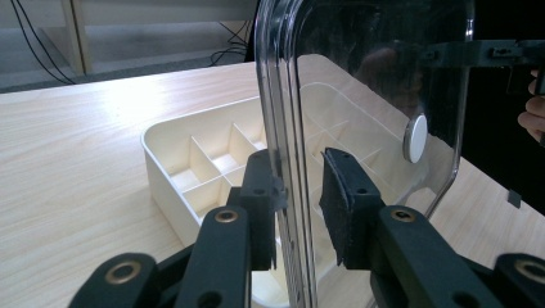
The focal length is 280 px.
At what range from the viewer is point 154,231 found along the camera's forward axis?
27.1 cm

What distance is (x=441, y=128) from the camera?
29.5 centimetres

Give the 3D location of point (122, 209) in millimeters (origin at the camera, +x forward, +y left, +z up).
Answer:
(277, 149, -55)

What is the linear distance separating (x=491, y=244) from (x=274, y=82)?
1.553ft

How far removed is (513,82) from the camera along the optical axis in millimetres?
296

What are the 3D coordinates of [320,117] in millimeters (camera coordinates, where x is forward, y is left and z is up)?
(139, -24, 18)

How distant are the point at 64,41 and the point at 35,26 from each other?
6.69 inches

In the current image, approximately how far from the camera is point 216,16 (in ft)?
5.450

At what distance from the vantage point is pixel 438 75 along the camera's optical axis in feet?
0.907

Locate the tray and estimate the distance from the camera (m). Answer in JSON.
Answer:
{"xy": [167, 154], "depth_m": 0.298}

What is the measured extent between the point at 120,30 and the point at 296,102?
6.679 ft

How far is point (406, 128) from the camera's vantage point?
24.6cm

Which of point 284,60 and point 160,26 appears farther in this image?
point 160,26

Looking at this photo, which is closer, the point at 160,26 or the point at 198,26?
the point at 160,26

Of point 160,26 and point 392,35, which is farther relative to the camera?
point 160,26

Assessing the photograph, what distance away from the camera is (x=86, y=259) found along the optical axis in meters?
0.237

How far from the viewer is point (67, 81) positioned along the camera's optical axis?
125.2 cm

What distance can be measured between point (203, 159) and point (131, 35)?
177.8 cm
